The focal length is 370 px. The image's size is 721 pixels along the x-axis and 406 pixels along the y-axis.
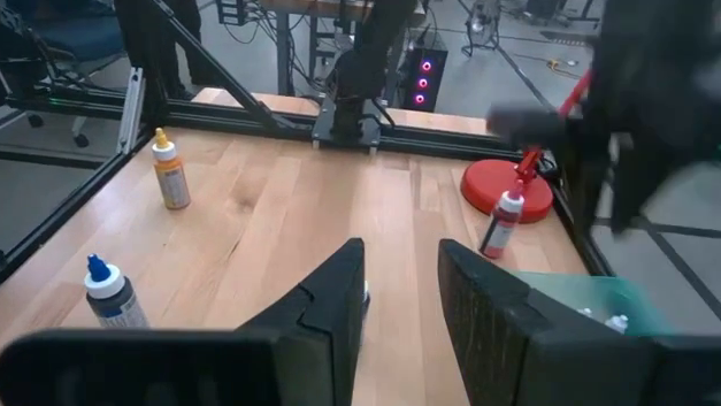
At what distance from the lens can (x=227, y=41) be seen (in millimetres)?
2764

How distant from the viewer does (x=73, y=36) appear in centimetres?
199.3

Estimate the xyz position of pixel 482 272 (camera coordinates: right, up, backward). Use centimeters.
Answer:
(2.7, -1.5, -8.3)

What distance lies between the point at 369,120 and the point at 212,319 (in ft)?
1.545

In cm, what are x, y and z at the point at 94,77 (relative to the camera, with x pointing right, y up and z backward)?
(-186.5, 88.1, -259.4)

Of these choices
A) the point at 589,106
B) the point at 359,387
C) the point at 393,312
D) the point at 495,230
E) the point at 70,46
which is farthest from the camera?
the point at 70,46

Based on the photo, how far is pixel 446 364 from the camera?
0.390 meters

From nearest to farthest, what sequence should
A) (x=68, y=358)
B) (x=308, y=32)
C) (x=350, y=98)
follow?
1. (x=68, y=358)
2. (x=350, y=98)
3. (x=308, y=32)

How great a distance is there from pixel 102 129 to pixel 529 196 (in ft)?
8.196

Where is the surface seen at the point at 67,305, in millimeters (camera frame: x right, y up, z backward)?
(-318, -111, -402)

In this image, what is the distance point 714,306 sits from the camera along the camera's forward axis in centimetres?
160.8

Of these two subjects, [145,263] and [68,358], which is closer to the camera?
[68,358]

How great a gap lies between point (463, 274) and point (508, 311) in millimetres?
18

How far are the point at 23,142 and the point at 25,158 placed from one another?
0.194 meters

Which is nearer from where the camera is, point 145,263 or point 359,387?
point 359,387

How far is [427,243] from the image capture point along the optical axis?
0.530 meters

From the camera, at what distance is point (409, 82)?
2717 mm

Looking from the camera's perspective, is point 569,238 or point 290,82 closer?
point 569,238

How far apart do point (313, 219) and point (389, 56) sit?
0.920ft

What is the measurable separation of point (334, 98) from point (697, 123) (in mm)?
545

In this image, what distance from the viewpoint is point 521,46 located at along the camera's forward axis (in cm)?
445.9

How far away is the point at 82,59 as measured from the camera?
6.662ft

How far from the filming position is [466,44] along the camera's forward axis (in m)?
4.245
